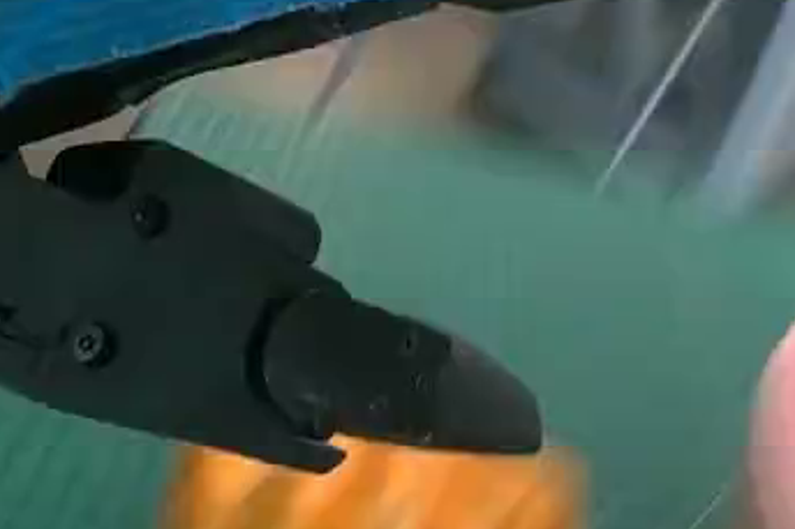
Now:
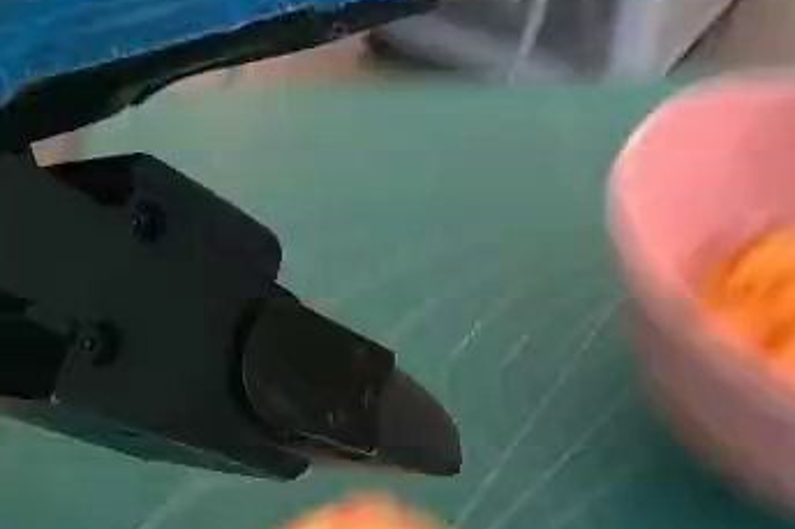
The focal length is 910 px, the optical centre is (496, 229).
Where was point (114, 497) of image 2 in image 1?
out of view
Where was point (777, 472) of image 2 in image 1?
out of view
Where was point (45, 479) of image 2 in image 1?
out of view
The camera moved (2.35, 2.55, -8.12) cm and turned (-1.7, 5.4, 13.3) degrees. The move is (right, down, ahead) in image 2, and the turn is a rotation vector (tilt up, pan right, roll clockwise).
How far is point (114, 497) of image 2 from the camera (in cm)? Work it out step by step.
Same point in image 1: out of view, so can't triangulate
Estimated depth ~ 30.5 cm
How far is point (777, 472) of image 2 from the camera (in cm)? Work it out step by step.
Same point in image 1: out of view, so can't triangulate
Estimated depth ~ 28.4 cm
